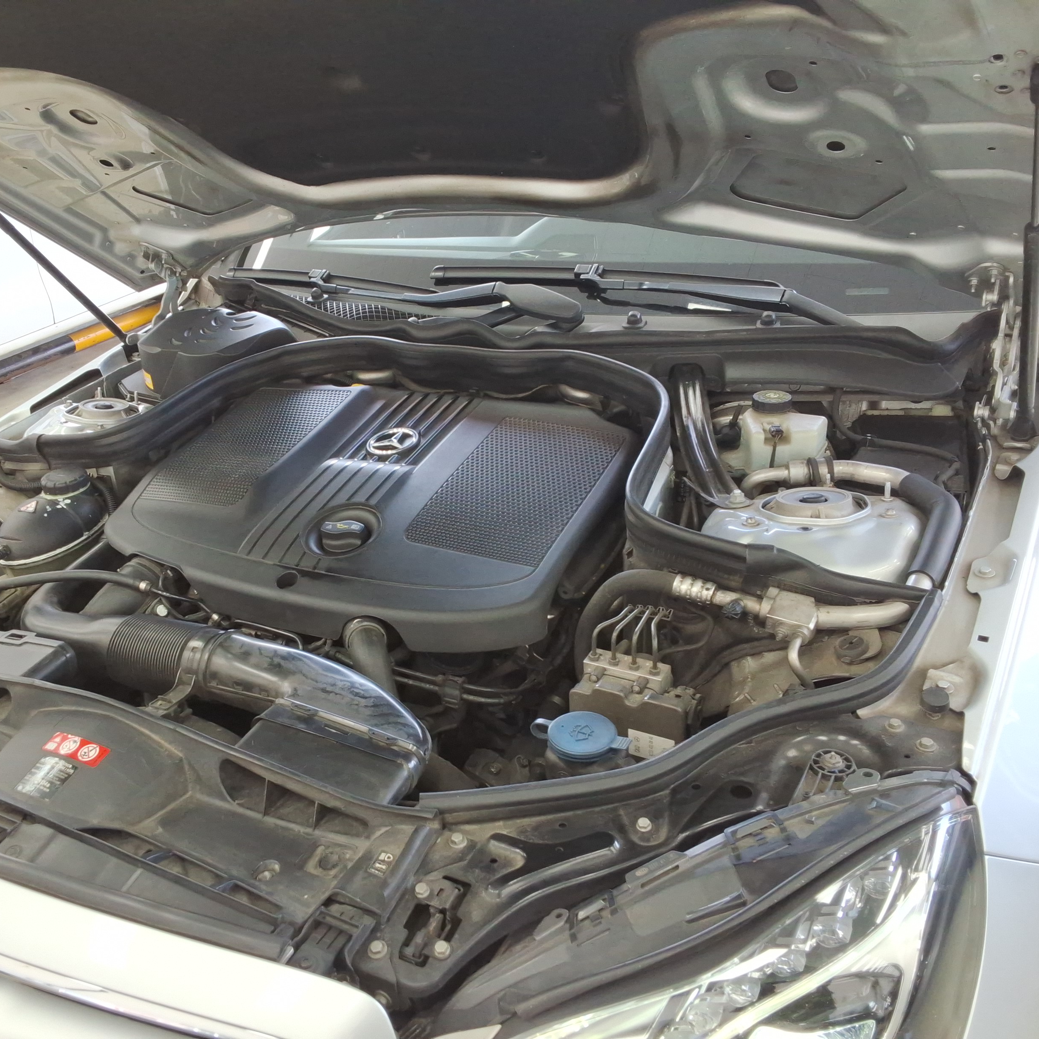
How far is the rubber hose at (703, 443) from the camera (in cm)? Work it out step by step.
Edges: (676, 365), (719, 505)
True size ~ 19.6 cm
Apparent size = sqrt((719 - 676)**2 + (505 - 365)**2) = 146 px
Focal length ~ 1120 px
Distance = focal length * true size / apparent size = 1120 * 19.6 / 146 = 150.4 cm
